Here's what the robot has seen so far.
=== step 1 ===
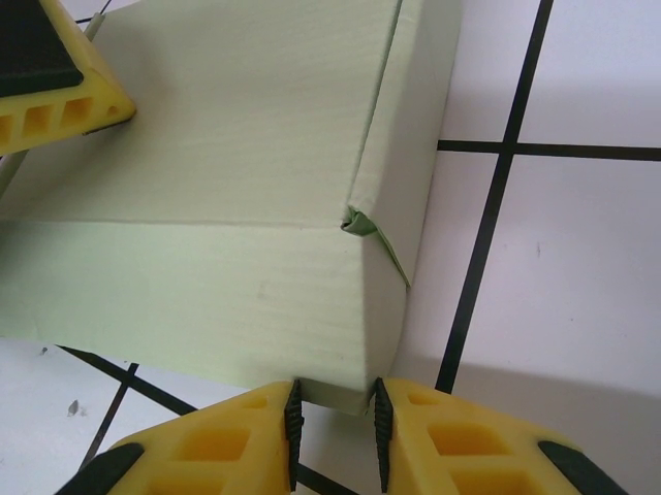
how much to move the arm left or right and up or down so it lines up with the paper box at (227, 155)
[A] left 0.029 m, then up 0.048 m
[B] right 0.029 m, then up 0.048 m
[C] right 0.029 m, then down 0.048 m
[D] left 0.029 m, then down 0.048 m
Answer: A
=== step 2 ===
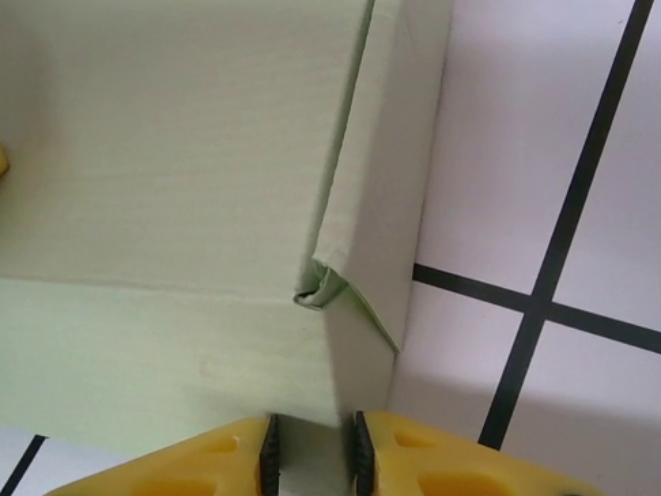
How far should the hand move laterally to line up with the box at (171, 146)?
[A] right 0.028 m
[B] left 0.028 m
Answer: B
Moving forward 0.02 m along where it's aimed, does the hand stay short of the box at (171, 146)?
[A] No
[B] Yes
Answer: B
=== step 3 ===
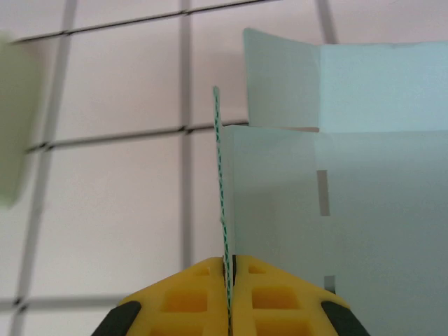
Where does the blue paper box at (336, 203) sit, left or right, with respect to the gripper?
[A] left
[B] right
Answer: B
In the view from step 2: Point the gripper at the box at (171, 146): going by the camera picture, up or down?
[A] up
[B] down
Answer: A
